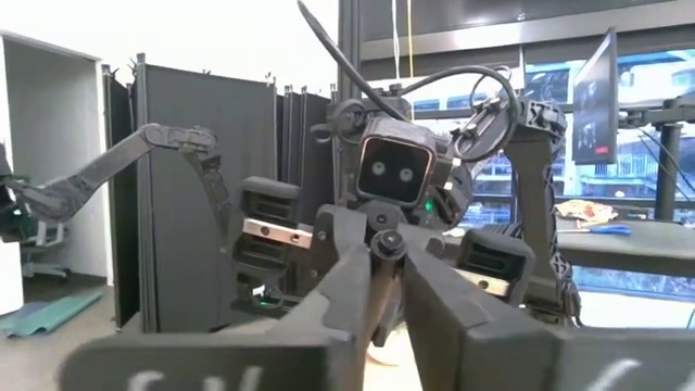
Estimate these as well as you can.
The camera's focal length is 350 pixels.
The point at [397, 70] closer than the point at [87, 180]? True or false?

false

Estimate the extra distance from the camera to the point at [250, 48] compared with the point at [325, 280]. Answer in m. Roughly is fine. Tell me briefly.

Roughly 2.7 m.

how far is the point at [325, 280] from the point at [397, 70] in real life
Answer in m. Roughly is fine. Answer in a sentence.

That's roughly 3.2 m.

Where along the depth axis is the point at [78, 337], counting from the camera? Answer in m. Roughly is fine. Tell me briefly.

2.4 m or so.

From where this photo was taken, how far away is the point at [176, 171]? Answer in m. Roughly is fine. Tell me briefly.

Maybe 2.2 m.

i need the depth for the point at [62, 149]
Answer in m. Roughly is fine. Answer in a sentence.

The point at [62, 149] sits about 3.0 m away.

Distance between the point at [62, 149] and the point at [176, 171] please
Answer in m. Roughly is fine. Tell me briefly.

Around 1.6 m, point to point.

